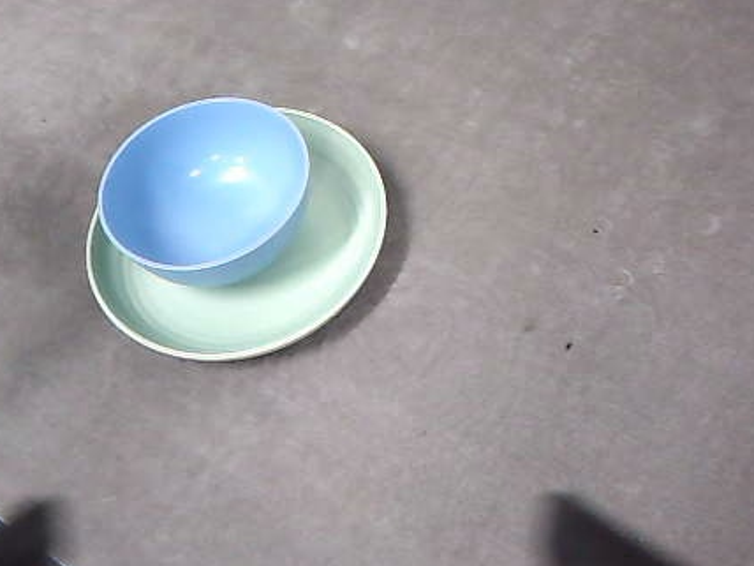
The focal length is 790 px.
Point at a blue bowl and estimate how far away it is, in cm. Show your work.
Location: (201, 194)
Edges: (99, 191), (303, 191)
Size in the image = 303 - 99 = 204 px
Physical size: about 12.8 cm
Depth = focal length * physical size / size in the image = 790 * 12.8 / 204 = 49.6 cm
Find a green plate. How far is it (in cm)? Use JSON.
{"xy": [259, 314], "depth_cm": 49.9}
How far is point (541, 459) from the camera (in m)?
0.43
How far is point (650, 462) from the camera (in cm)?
41.8
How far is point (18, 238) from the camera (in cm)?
57.4
